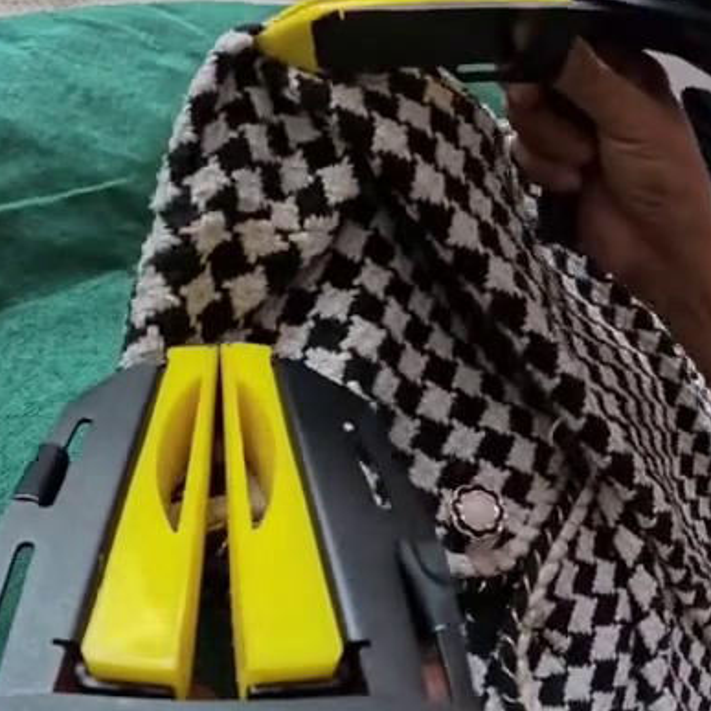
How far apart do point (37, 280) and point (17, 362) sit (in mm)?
45

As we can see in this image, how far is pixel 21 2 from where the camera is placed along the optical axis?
29.9 centimetres

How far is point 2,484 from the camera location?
0.154 meters

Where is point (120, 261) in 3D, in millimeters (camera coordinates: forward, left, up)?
(238, 116, 48)

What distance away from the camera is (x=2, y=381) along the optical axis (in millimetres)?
176

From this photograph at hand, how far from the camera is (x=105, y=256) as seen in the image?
0.233m

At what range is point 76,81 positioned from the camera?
0.813ft

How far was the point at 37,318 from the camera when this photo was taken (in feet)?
0.653

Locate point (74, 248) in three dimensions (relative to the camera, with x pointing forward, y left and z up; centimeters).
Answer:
(22.1, 13.4, 5.3)

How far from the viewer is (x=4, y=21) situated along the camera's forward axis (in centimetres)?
25.0

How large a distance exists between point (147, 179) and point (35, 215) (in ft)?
0.227

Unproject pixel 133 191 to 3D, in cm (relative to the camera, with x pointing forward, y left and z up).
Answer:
(25.0, 11.6, 8.9)

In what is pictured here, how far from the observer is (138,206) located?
0.251m

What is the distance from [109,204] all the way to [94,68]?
10.7 centimetres

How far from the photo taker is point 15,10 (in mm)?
292
